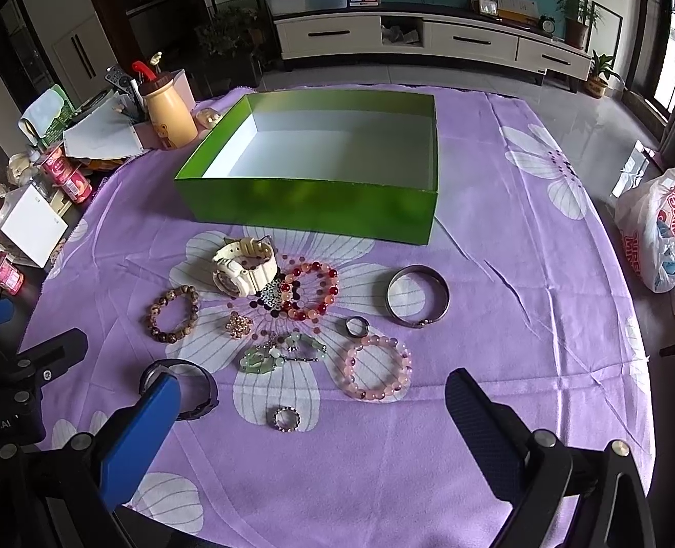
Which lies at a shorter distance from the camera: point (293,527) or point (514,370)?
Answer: point (293,527)
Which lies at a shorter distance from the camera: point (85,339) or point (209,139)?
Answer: point (85,339)
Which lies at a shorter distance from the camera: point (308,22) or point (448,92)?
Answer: point (448,92)
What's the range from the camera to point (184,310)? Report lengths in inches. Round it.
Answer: 12
